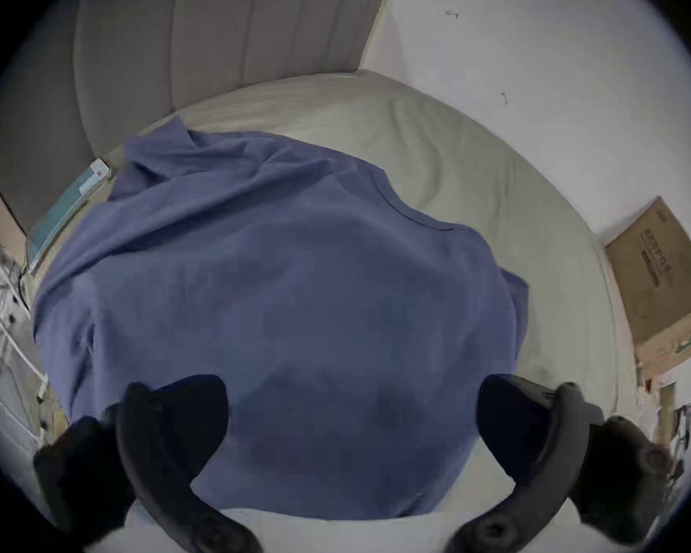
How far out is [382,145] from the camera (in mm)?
276

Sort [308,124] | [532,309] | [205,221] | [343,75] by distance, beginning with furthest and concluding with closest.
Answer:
[343,75] > [308,124] > [532,309] > [205,221]

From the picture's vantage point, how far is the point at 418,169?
0.877 ft

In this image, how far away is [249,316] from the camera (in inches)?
5.03

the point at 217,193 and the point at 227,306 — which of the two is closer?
the point at 227,306

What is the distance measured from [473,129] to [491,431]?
31.73 inches

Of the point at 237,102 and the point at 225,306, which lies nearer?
the point at 225,306

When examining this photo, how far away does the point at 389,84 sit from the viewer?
0.548 m

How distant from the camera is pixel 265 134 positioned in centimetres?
22.6

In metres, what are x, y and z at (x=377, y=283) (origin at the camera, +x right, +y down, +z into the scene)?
(0.023, 0.005, 0.162)

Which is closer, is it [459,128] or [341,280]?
[341,280]

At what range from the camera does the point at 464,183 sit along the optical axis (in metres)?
0.293

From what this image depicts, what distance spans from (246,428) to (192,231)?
140mm

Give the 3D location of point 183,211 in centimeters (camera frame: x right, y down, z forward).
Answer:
(-12.6, -5.0, 14.1)

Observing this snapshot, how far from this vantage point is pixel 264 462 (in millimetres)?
89

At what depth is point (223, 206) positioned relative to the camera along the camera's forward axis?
0.523 ft

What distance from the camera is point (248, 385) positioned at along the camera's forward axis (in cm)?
10.9

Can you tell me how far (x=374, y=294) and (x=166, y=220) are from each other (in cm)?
17.0

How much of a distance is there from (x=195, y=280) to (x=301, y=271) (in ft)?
0.239

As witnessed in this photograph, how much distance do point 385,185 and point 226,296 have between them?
0.616 feet

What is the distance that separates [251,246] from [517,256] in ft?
1.024

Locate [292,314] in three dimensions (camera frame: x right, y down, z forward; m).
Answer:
(-0.033, 0.024, 0.135)

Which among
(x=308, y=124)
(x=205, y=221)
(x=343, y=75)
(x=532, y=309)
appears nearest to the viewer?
(x=205, y=221)
